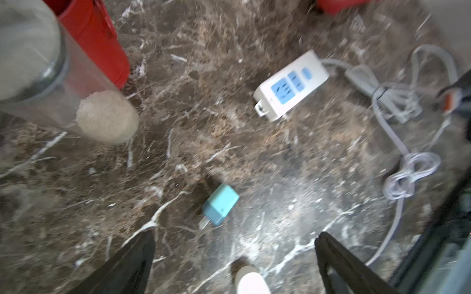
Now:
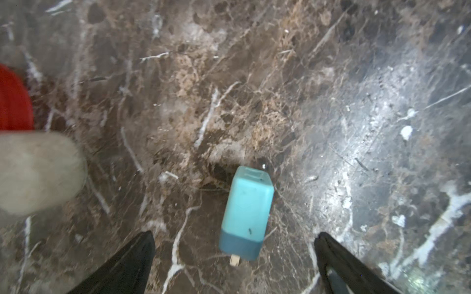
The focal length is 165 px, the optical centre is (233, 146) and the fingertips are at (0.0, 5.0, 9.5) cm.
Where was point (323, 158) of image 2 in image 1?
[258, 201]
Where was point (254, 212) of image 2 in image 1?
[227, 202]
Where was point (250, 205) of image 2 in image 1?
[227, 198]
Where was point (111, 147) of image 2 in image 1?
[159, 133]
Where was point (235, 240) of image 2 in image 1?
[213, 210]
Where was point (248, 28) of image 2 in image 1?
[253, 129]
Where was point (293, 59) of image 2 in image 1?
[264, 153]
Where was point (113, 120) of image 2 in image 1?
[170, 122]
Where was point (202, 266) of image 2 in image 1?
[169, 230]
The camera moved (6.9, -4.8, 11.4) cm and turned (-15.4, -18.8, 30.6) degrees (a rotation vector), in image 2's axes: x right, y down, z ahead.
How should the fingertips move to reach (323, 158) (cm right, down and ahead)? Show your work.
Same point in image 1: (258, 201)
Lens distortion: small, but non-square pixels can throw off triangulation
Estimated depth ≈ 12.8 cm
Right of the camera = (x - centre x) × depth / focal length = (323 - 233) × 12.8 / 165 = 7.0 cm
Down from the camera = (y - centre y) × depth / focal length = (158 - 146) × 12.8 / 165 = 0.9 cm
From the fingertips = (right, down, depth) - fingertips = (7.0, 0.9, 12.8) - (0.0, 5.0, 9.5) = (7.0, -4.1, 3.3) cm
If I closed now, would that point be between the fingertips? no
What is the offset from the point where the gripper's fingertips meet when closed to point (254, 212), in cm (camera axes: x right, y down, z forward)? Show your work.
Same point in image 1: (227, 202)
Lens distortion: small
With the camera's turn undone = (227, 202) rotated by (15.4, 18.8, -30.6) degrees = (298, 140)
Shift in y = 140 - 212 = -72 px
Pixels from centre = 140 - 146 = -6 px
Depth = (focal length × move down - pixels from centre × move ahead) / shift = (165 × (-4.8) - (-6) × 11.4) / (-72) = (-792 - (-68.4)) / (-72) = -723.6 / (-72) = 10.1 cm
Right of the camera ≈ 1.3 cm
Down from the camera ≈ 3.8 cm
From the fingertips = (right, down, depth) - fingertips = (1.3, 3.8, 10.1) - (0.0, 5.0, 9.5) = (1.3, -1.2, 0.6) cm
If I closed now, would that point be between the fingertips? maybe
